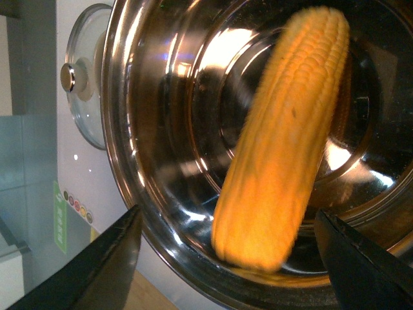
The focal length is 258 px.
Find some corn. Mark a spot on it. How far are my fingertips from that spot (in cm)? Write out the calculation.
Where the fingertips would meet: pixel (226, 216), depth ~ 10.0 cm
Corn: pixel (284, 141), depth ~ 14.3 cm
Forward = object depth - fingertip depth = 14.3 - 10.0 = 4.3 cm
Right of the fingertips ~ 3.5 cm
Down from the fingertips ~ -3.2 cm
Total distance = sqrt(forward**2 + right**2 + down**2) = sqrt(4.3**2 + 3.5**2 + (-3.2)**2) = 6.4 cm
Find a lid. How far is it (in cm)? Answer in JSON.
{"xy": [84, 77], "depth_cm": 40.9}
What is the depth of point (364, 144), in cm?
18.1
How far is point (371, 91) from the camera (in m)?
0.174
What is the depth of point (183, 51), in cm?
22.2
